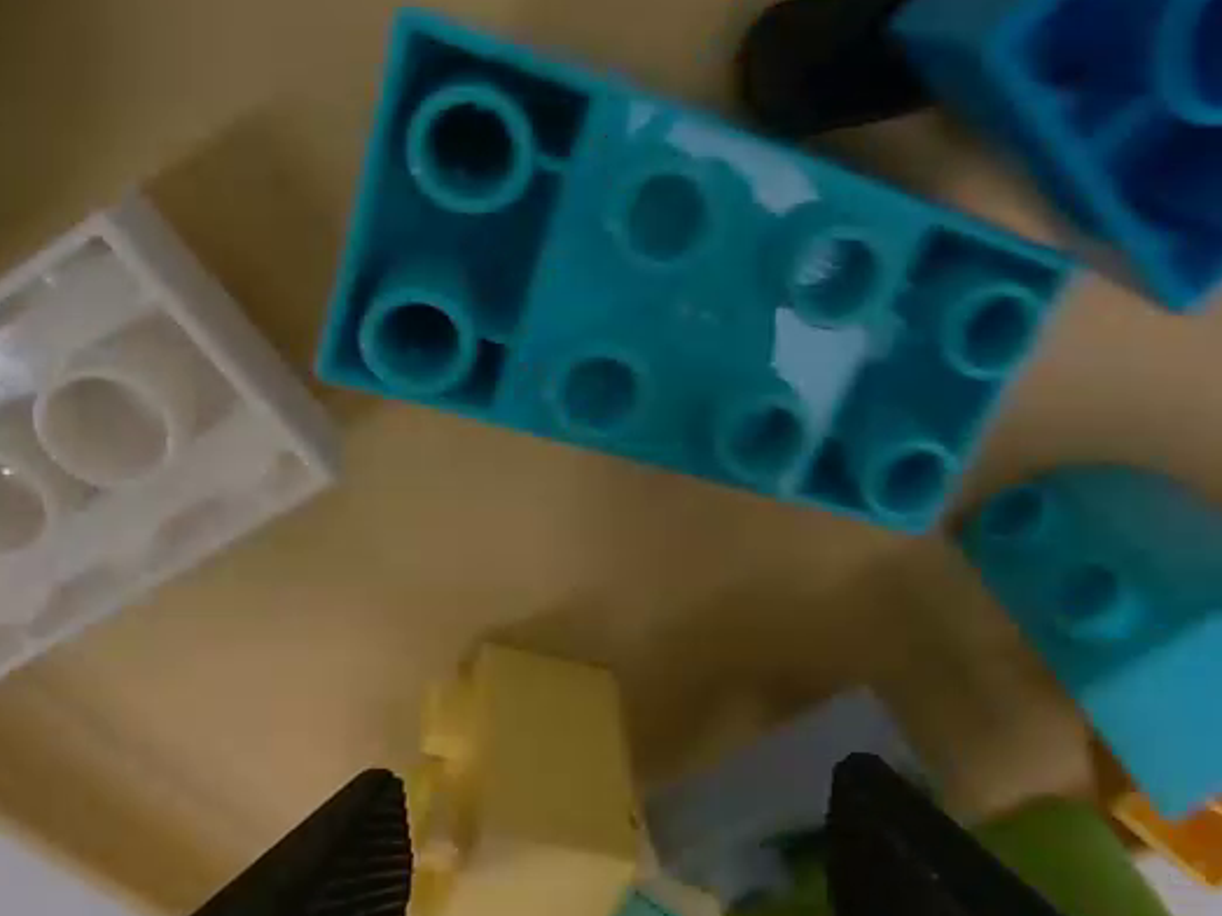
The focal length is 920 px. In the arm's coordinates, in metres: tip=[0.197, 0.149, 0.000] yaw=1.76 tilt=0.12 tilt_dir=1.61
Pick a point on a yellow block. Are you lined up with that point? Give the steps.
Yellow block: at (526, 851)
Where the gripper would land: (599, 611)
Gap right in the image ≈ -0.012 m
Gap up in the image ≈ -0.011 m
Image right, in the arm's axes = (cos(yaw), sin(yaw)) = (cos(1.76), sin(1.76)) = (-0.188, 0.982)
Image up, in the arm's axes = (-sin(yaw), cos(yaw)) = (-0.982, -0.188)
Move = gap right * image right + gap up * image up = -0.012 * (-0.188, 0.982) + (-0.011) * (-0.982, -0.188) = (0.013, -0.010) m
Target = tip + move = (0.197, 0.149) + (0.013, -0.010) = (0.210, 0.139) m
Length of the move = sqrt(0.013^2 + (-0.010)^2) = 0.016 m
Lined up (within 0.02 m)? 0.016 < 0.02, so yes
